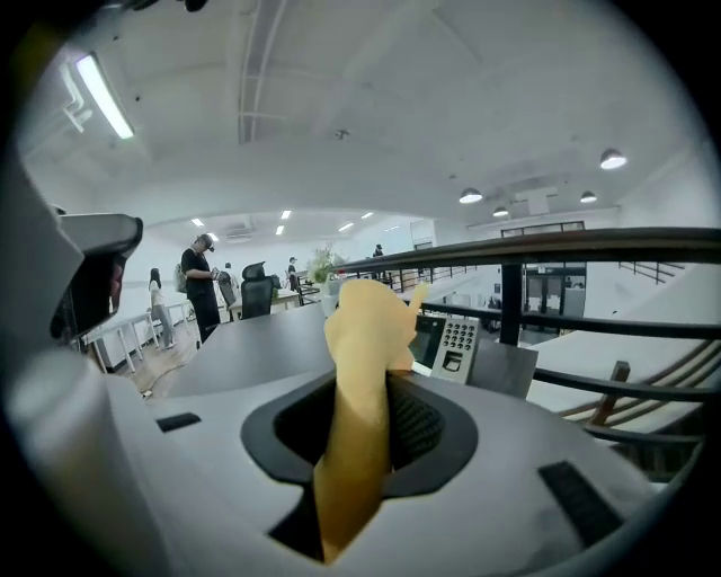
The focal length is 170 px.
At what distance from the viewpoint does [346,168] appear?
117.98 inches

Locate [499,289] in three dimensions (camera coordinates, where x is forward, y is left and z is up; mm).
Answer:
(5884, -5674, -188)

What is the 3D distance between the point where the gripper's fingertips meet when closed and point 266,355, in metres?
0.523

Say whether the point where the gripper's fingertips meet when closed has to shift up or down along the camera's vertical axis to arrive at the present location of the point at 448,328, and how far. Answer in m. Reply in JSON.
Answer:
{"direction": "down", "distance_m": 0.030}

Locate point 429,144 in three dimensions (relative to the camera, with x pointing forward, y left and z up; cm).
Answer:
(285.7, -144.1, 294.4)

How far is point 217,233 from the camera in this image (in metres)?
5.537

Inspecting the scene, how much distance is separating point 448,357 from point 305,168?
3.490 meters

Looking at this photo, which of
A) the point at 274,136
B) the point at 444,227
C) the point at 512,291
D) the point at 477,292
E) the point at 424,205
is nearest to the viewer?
the point at 512,291

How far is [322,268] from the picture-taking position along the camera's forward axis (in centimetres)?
72.5

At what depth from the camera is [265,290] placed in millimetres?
1441

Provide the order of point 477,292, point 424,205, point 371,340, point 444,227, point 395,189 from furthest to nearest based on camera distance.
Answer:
1. point 477,292
2. point 444,227
3. point 424,205
4. point 395,189
5. point 371,340

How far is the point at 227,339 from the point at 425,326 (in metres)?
0.824

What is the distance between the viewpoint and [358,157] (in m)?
3.024

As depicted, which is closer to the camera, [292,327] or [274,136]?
[292,327]

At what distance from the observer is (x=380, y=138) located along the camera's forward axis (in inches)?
107.35

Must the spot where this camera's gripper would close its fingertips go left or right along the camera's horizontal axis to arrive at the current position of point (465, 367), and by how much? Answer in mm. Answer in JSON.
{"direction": "right", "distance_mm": 182}

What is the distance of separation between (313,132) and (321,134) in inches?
6.11

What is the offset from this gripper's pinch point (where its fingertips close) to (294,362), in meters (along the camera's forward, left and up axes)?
(0.338, 0.184, -0.169)

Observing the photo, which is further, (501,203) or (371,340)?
(501,203)

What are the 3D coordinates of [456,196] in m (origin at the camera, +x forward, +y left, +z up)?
(4.695, -3.054, 2.813)

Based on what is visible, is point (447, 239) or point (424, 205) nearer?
point (424, 205)

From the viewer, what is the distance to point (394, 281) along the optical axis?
190.27 inches

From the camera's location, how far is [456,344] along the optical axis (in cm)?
27.2

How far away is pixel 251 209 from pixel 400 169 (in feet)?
10.825

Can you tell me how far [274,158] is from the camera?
2.378m

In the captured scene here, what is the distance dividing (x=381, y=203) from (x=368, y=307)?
3.943 meters

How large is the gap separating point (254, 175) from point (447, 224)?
5.571 m
